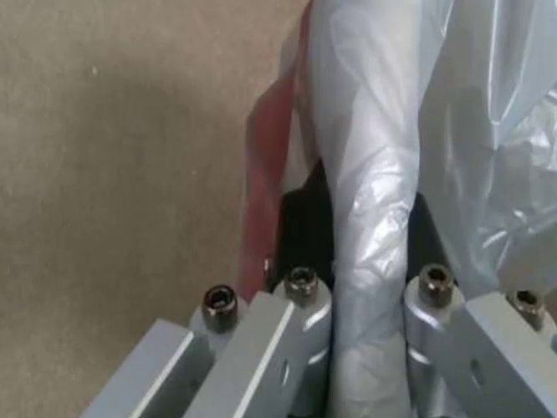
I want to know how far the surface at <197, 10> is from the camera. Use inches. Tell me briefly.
15.6in from the camera.
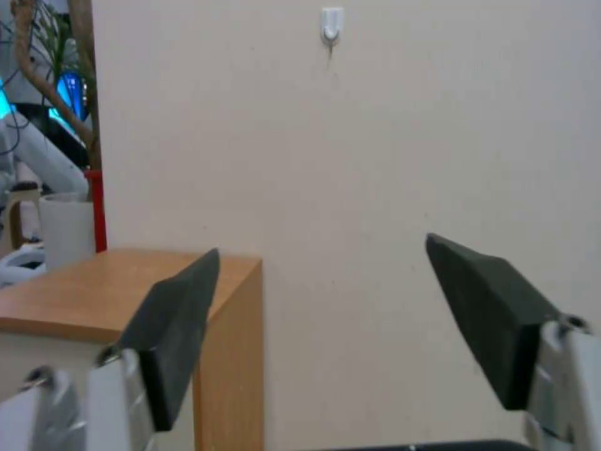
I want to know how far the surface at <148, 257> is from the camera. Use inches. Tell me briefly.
28.4in from the camera.
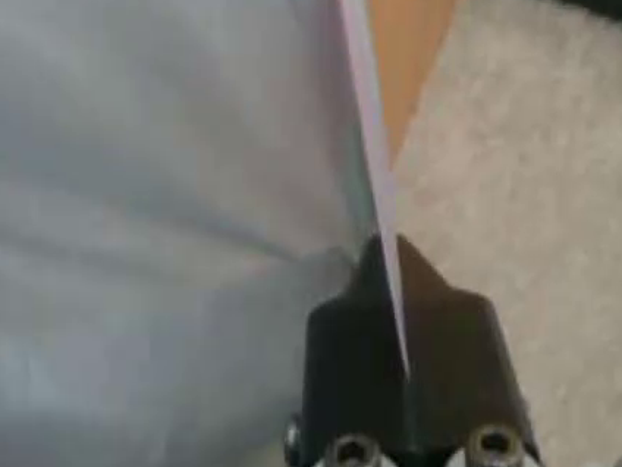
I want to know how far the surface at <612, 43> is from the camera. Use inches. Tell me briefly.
26.3in from the camera.
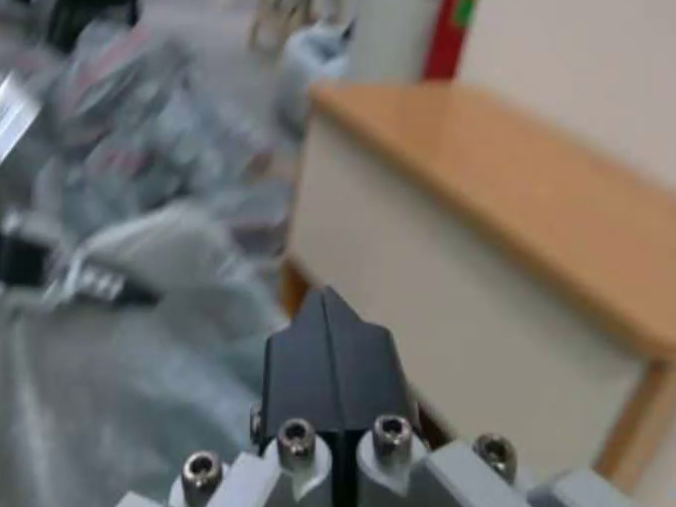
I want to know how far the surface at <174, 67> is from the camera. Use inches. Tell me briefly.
45.3in from the camera.
